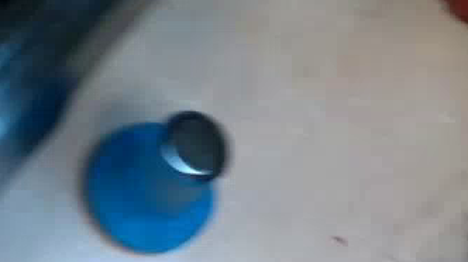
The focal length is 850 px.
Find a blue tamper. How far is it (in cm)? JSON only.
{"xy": [152, 172], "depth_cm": 27.8}
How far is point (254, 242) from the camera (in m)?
0.340
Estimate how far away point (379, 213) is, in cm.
35.6
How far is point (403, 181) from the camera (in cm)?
36.2
